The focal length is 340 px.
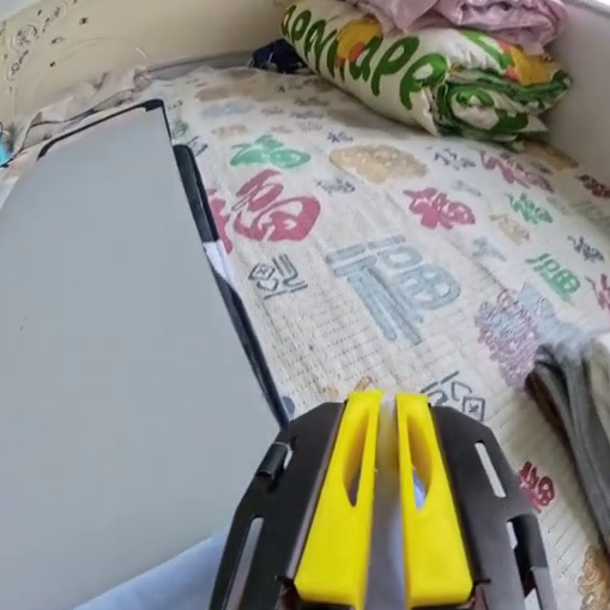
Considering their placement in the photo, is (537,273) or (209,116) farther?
(209,116)

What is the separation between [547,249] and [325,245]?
0.619m

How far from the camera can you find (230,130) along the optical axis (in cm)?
119.3

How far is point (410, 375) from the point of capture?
49.1 centimetres

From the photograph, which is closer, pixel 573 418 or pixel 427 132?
pixel 573 418

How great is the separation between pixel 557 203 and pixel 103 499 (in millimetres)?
1489

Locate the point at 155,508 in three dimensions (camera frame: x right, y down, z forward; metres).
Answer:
(-0.183, 0.214, 0.325)

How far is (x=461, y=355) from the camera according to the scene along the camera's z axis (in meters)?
0.518

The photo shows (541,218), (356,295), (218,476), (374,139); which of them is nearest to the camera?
(218,476)

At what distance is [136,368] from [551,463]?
0.654 m

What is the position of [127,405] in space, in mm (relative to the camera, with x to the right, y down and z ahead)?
(-248, 122, 427)

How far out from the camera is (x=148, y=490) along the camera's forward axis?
0.340 m

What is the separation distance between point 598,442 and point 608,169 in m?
1.603

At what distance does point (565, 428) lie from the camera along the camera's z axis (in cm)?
39.8

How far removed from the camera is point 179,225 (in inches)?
28.77

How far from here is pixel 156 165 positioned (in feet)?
3.156

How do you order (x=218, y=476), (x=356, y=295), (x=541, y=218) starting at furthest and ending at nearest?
1. (x=541, y=218)
2. (x=356, y=295)
3. (x=218, y=476)

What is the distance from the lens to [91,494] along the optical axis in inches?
13.02

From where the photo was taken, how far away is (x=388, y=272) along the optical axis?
65.2 centimetres

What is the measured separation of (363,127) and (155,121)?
0.841m

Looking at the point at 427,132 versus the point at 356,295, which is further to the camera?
the point at 427,132

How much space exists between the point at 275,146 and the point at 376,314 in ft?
2.487

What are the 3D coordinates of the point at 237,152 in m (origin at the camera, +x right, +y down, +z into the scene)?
(-0.222, -0.475, 1.033)
